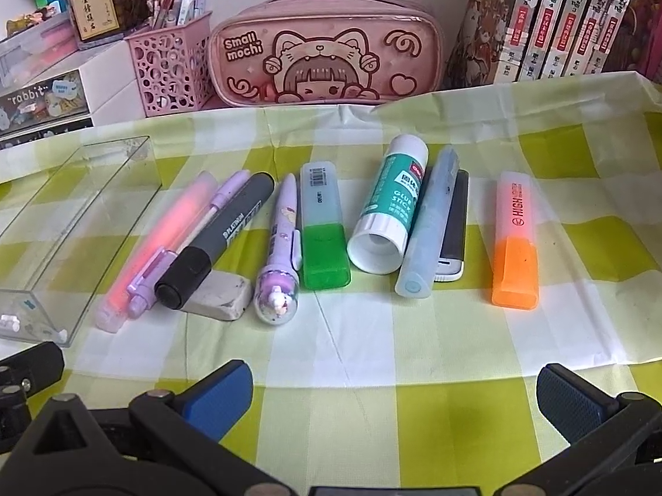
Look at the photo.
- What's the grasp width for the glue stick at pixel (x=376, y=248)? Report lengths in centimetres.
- Just about 2.7 centimetres.
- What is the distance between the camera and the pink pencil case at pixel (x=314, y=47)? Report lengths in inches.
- 14.1 inches, roughly.
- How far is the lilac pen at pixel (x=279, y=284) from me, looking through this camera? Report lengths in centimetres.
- Roughly 20.3 centimetres.
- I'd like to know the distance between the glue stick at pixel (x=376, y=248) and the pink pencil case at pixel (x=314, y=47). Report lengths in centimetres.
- About 24.0 centimetres apart.
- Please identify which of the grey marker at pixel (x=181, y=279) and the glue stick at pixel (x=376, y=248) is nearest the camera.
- the grey marker
